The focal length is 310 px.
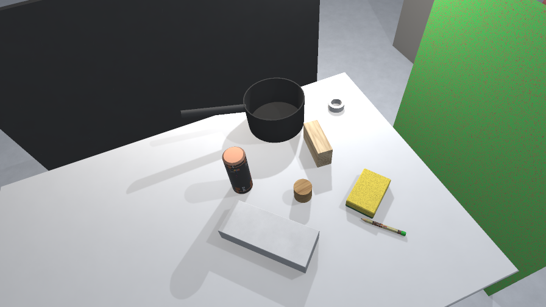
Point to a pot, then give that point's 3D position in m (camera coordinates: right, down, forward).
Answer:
(266, 106), at (-0.020, -0.145, 0.973)

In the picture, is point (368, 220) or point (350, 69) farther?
point (350, 69)

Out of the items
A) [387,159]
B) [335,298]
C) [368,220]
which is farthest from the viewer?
[387,159]

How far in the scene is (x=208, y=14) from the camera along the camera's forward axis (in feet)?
3.15

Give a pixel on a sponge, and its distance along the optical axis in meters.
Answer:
[368,193], 0.737 meters

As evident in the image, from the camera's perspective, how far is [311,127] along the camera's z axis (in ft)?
2.73

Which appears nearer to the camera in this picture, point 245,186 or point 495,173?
point 245,186

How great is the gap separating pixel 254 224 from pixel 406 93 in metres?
0.91

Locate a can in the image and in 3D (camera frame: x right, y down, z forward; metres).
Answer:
[237, 169], at (-0.079, 0.036, 0.706)

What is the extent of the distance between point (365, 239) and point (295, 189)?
191 millimetres

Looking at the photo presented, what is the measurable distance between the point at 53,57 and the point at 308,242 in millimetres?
859

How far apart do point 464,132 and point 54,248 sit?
4.049ft

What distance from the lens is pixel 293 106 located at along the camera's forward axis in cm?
96.5

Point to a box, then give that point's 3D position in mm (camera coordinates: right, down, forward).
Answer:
(270, 235), at (-6, 178, 680)

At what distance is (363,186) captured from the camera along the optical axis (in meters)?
0.75

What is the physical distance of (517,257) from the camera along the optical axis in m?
1.02

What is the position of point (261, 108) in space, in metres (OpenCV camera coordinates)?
(-0.035, -0.138, 0.970)

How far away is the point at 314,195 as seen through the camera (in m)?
0.78

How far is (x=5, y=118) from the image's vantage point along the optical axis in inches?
37.83

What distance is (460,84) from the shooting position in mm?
995

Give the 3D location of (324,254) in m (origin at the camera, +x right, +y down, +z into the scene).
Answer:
(0.113, 0.221, 0.686)
